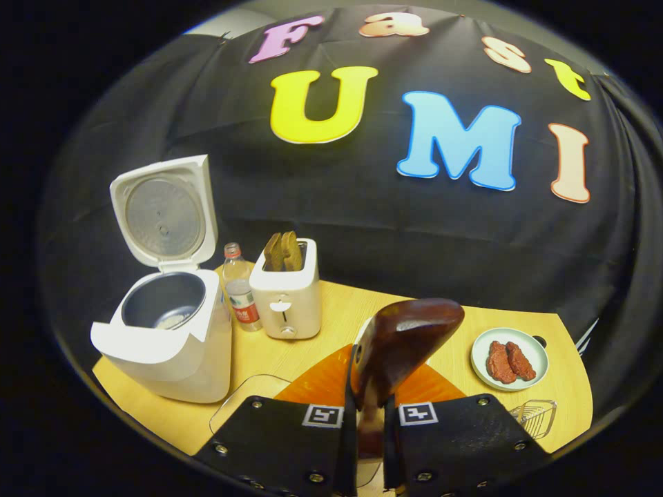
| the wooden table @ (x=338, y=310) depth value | 50.7 centimeters |
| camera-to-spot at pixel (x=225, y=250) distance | 37.5 centimeters |
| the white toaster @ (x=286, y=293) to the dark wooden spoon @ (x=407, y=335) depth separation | 29.7 centimeters |
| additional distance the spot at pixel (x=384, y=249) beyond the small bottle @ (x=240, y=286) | 24.4 centimeters |
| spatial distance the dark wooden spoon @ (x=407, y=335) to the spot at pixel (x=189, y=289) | 44.7 centimeters |
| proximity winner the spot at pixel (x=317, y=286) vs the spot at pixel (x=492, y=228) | The spot at pixel (x=317, y=286) |
